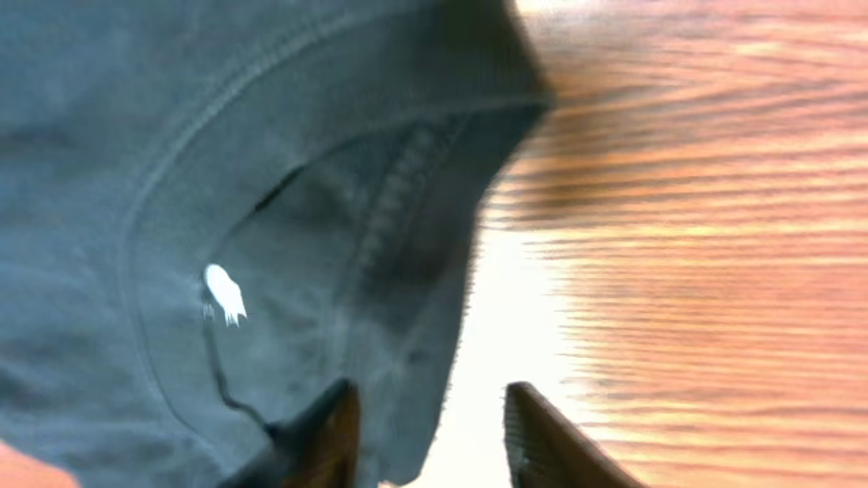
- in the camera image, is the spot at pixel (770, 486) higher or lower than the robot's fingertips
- Lower.
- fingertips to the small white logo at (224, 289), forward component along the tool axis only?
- 5.1cm.
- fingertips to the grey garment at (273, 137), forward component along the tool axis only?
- 4.9cm.
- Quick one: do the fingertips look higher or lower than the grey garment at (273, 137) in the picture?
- Lower.
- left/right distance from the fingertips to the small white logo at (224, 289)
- 6.7cm to the left.
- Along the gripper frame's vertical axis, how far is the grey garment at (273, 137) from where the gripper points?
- 4.7cm up.
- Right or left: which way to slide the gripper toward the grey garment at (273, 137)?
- Left.
